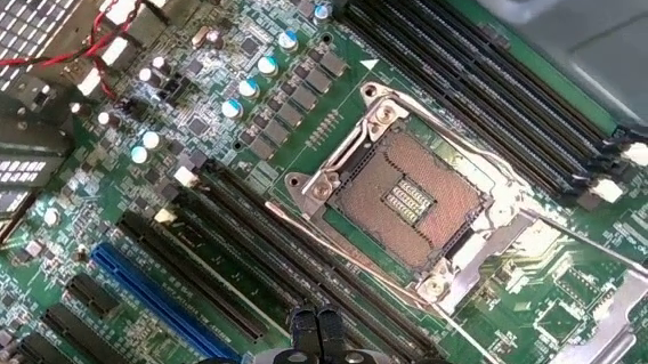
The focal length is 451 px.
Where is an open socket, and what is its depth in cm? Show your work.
Location: (402, 197)
Edge pixels: (345, 139), (487, 258)
Apparent size = sqrt((487 - 345)^2 + (258 - 139)^2) = 185 px
True size: about 8.4 cm
Distance from the camera = focal length * true size / apparent size = 451 * 8.4 / 185 = 20.5 cm
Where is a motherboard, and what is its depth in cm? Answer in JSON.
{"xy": [260, 121], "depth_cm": 21.6}
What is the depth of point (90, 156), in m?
0.224
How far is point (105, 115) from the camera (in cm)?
21.0
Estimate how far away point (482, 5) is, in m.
0.207
